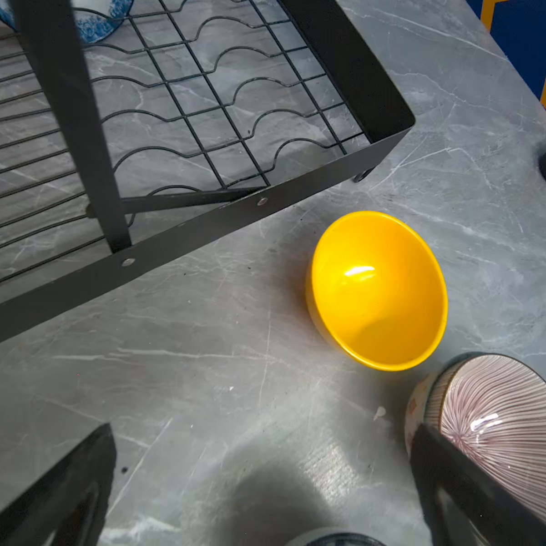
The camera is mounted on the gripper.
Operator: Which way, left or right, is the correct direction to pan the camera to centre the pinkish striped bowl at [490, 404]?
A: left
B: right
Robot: B
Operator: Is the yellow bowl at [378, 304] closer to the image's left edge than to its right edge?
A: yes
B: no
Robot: B
